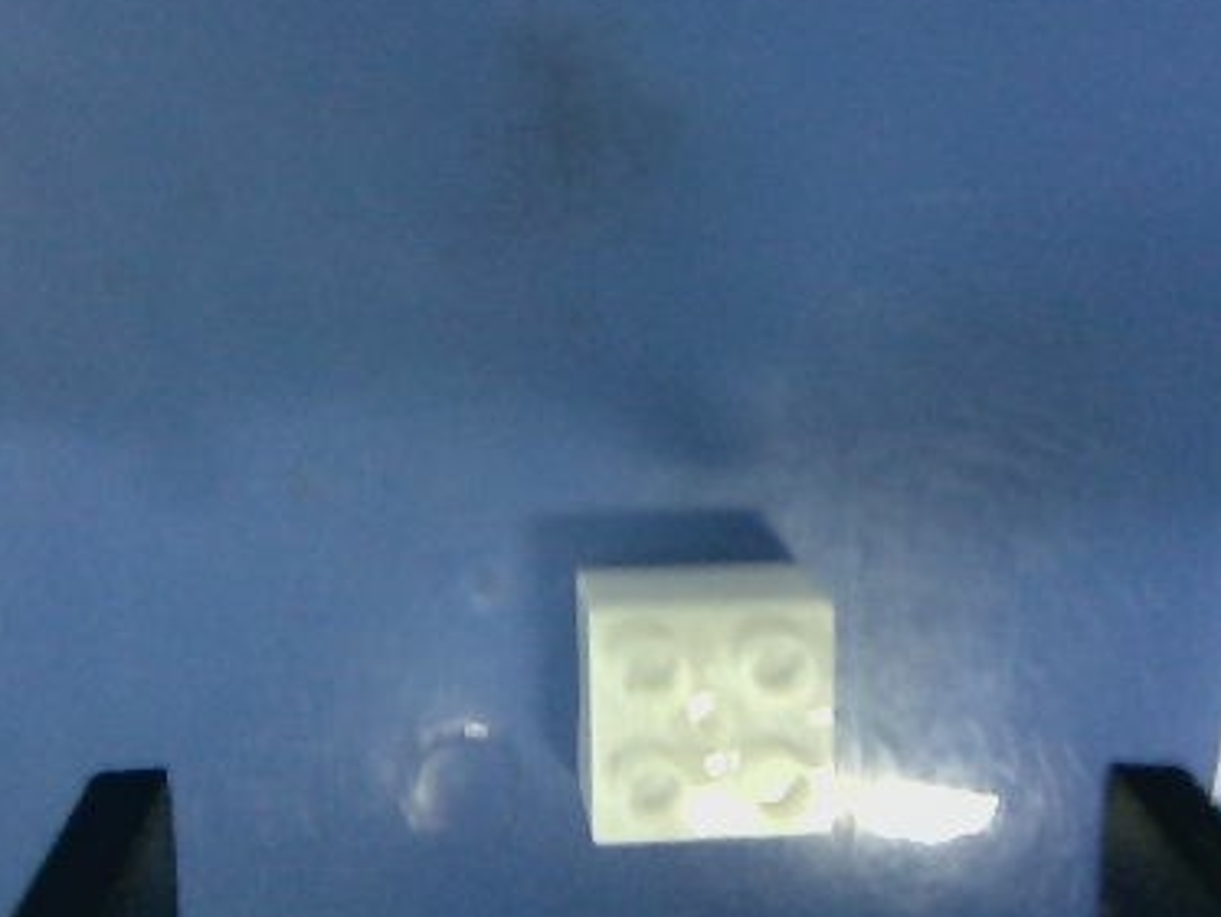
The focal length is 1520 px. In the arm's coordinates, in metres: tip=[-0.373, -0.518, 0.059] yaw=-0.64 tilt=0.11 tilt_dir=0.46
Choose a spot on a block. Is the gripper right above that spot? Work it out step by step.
Block: at (708, 663)
Spot straight below the gripper: (602, 662)
Gap right in the picture ~ 0.014 m
Gap up in the picture ~ -0.001 m
Picture right, in the arm's axes = (cos(yaw), sin(yaw)) = (cos(-0.64), sin(-0.64)) = (0.802, -0.597)
Picture up, in the arm's axes = (-sin(yaw), cos(yaw)) = (0.597, 0.802)
Move = gap right * picture right + gap up * picture up = 0.014 * (0.802, -0.597) + (-0.001) * (0.597, 0.802) = (0.011, -0.009) m
Target = tip + move = (-0.373, -0.518) + (0.011, -0.009) = (-0.362, -0.527) m
Distance to move = sqrt(0.011**2 + (-0.009)**2) = 0.014 m
Lined up (within 0.02 m)? 0.014 < 0.02, so yes
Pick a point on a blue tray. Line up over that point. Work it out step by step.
Blue tray: at (279, 57)
Spot straight below the gripper: (602, 662)
Gap right in the picture ~ -0.044 m
Gap up in the picture ~ 0.084 m
Picture right, in the arm's axes = (cos(yaw), sin(yaw)) = (cos(-0.64), sin(-0.64)) = (0.802, -0.597)
Picture up, in the arm's axes = (-sin(yaw), cos(yaw)) = (0.597, 0.802)
Move = gap right * picture right + gap up * picture up = -0.044 * (0.802, -0.597) + 0.084 * (0.597, 0.802) = (0.015, 0.094) m
Target = tip + move = (-0.373, -0.518) + (0.015, 0.094) = (-0.358, -0.424) m
Distance to move = sqrt(0.015**2 + 0.094**2) = 0.095 m
Lined up before the move (within 0.02 m)? 0.095 >= 0.02, so no
